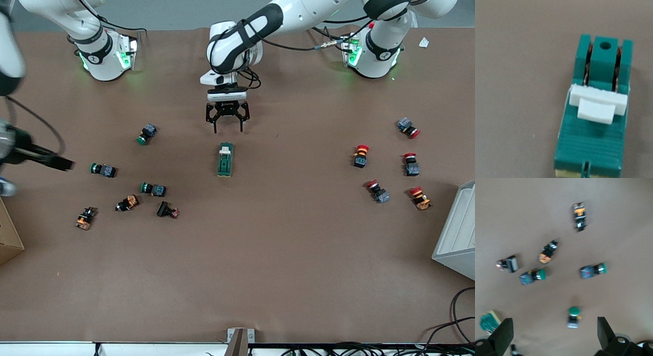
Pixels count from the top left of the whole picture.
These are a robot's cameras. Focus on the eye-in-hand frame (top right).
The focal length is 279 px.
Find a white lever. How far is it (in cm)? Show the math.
Pixel: (598, 104)
Opposite edges: (569, 99), (624, 111)
Span in pixels = √((624 - 569)² + (111 - 99)²) = 56 px
Actual span ≈ 3.7 cm
Distance = focal length × actual span / span in pixels = 279 × 3.7 / 56 = 18.4 cm
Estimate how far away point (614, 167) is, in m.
0.173
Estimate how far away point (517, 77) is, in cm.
25.1
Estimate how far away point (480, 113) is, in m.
0.228
